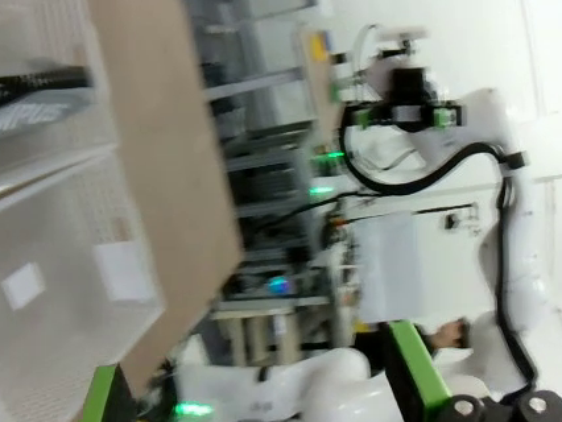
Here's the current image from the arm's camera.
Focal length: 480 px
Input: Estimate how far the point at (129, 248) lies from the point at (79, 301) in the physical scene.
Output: 9.1 centimeters.
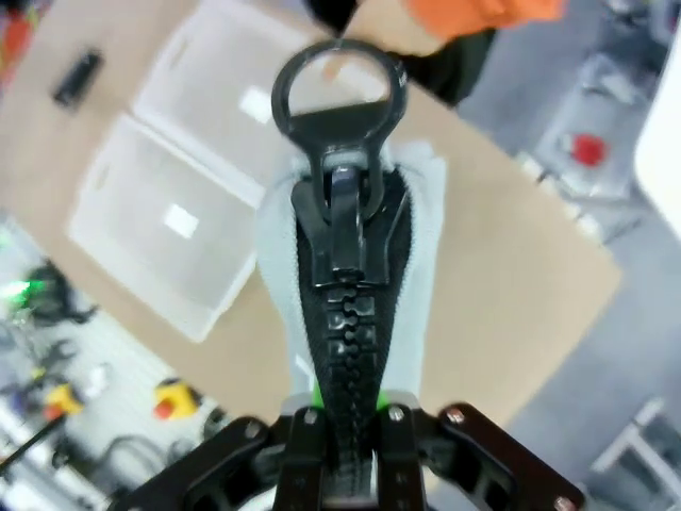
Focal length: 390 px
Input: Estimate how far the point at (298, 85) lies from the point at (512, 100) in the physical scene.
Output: 113.0 centimeters.
